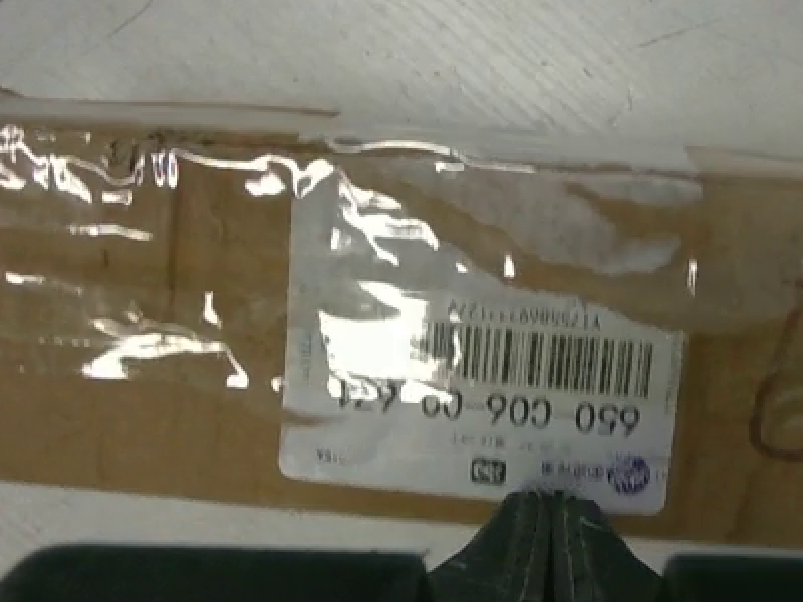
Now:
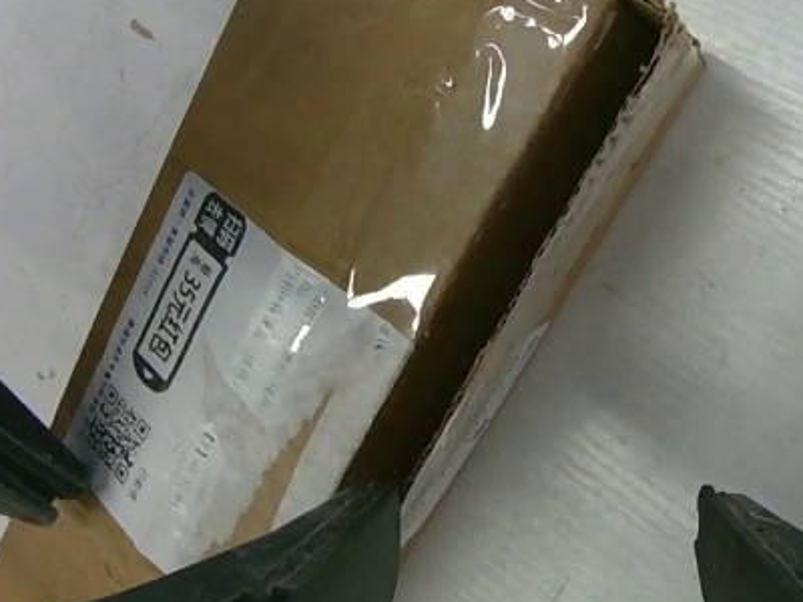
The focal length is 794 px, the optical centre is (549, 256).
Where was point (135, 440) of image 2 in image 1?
out of view
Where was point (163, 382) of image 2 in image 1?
out of view
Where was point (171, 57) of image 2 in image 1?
out of view
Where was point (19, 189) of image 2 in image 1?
out of view
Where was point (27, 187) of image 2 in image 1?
out of view
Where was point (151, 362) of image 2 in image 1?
out of view
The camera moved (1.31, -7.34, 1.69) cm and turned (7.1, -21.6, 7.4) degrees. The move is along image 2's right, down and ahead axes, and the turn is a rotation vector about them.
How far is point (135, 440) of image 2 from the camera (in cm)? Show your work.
Match in image 1: out of view, so can't triangulate
Estimated depth ~ 16.5 cm
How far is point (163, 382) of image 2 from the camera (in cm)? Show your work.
Match in image 1: out of view, so can't triangulate
Estimated depth ~ 16.2 cm
